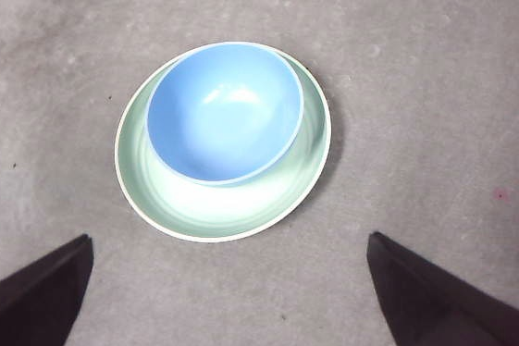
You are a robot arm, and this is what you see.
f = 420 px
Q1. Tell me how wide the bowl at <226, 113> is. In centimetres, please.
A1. ~13.5 cm

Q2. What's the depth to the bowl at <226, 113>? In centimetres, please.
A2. ~41.1 cm

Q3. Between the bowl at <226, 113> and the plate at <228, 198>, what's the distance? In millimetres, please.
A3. ~89 mm

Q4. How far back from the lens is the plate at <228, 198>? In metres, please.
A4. ~0.371 m

